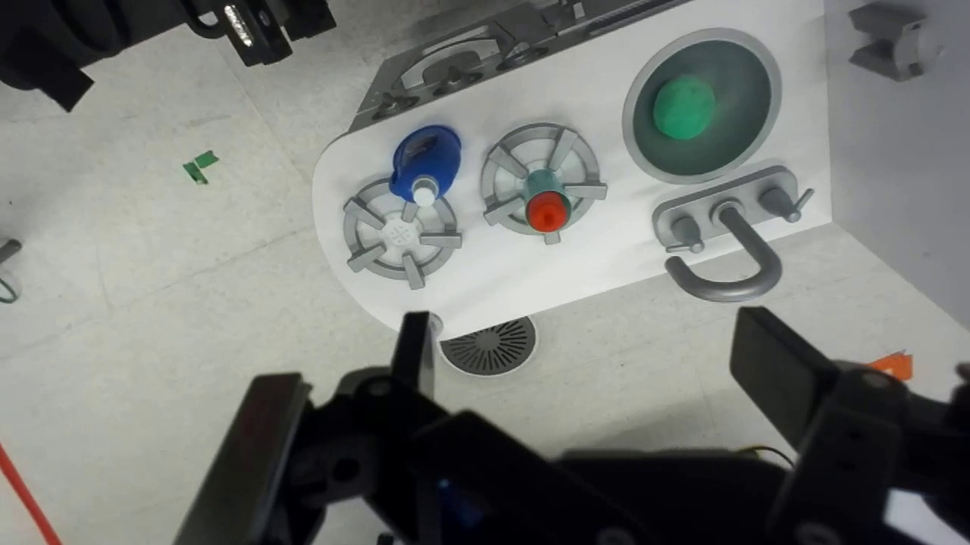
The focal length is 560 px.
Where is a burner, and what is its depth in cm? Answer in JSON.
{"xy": [402, 237], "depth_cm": 64.0}
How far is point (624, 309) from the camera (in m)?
1.266
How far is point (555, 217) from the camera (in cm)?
52.1
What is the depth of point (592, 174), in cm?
60.1
